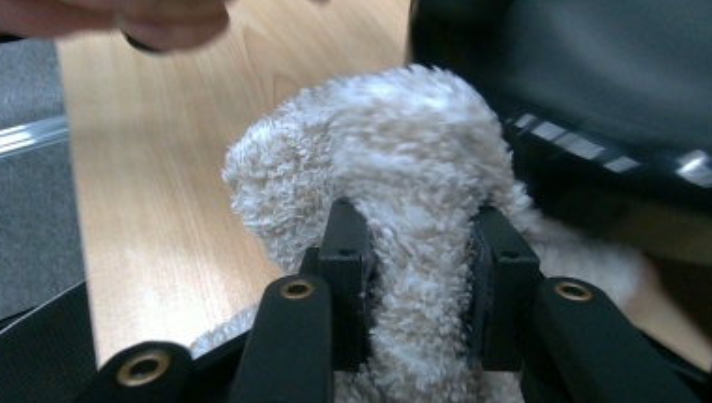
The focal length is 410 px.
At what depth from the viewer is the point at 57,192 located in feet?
3.213

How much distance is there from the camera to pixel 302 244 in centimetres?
11.1

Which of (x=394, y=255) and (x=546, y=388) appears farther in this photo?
(x=394, y=255)

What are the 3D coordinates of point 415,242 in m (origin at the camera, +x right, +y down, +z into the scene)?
(0.013, 0.009, 0.089)

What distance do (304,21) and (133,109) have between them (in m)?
0.129

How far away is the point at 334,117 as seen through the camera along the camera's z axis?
100 mm

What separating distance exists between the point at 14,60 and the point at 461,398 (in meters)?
1.625

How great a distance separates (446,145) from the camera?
0.094 meters

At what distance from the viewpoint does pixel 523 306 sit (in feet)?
0.247

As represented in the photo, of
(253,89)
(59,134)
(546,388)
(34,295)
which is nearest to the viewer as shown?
(546,388)

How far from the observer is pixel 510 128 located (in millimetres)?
109

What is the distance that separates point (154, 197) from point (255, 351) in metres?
0.179

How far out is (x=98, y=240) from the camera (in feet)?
0.648

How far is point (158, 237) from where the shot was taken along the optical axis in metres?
0.198

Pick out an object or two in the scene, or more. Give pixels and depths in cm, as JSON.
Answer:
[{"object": "towel", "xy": [413, 171], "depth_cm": 9.3}]

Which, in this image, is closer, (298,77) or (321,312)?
(321,312)

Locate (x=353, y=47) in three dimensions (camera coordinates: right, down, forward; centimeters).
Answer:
(-0.2, -10.4, 27.7)

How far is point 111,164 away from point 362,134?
0.183 meters
